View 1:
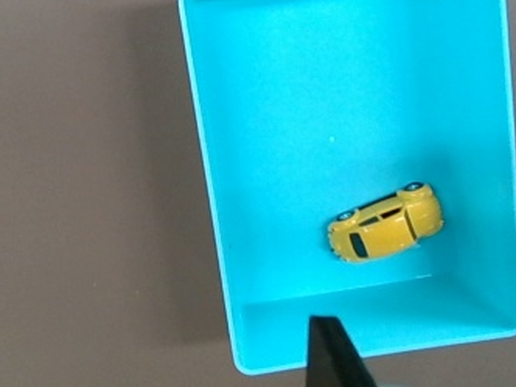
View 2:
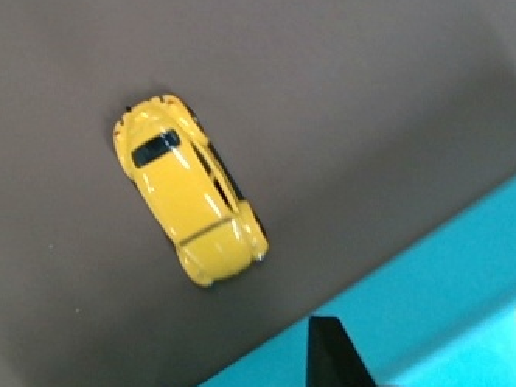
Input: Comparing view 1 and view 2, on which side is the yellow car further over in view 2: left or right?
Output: left
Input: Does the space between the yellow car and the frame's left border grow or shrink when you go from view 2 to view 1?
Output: grow
